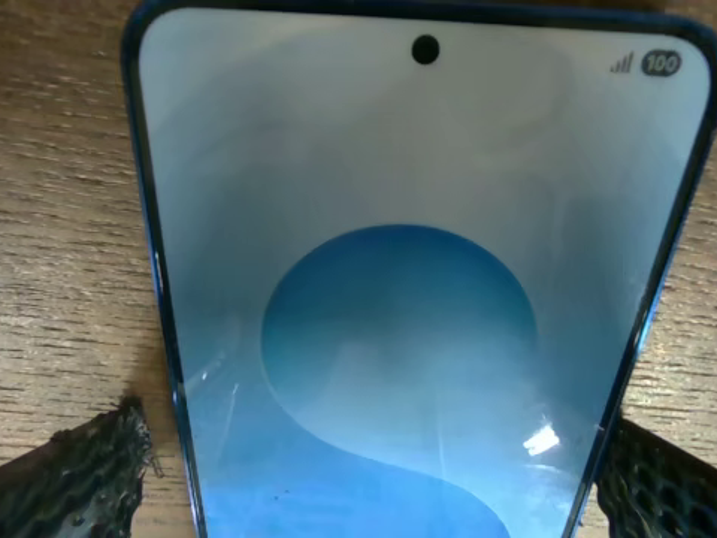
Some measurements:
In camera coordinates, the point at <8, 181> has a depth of 8.0cm.
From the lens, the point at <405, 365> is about 8.1cm away.
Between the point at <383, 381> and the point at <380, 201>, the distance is 3.2cm.
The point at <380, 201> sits 7.0cm from the camera.
